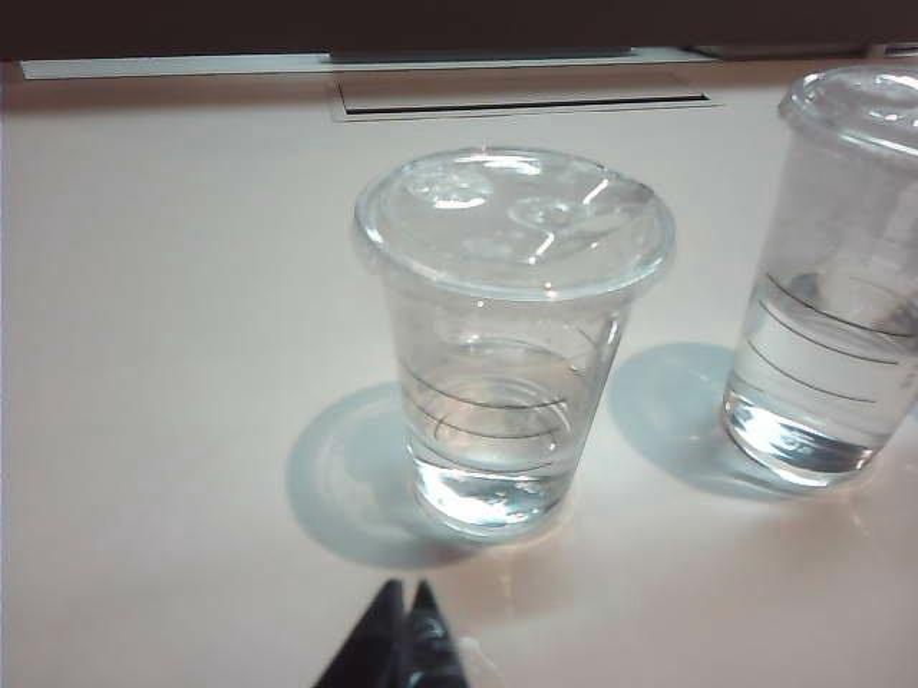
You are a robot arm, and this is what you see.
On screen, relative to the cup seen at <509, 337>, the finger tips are lower.
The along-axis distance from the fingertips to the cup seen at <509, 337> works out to 9.2cm.
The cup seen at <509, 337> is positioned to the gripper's right.
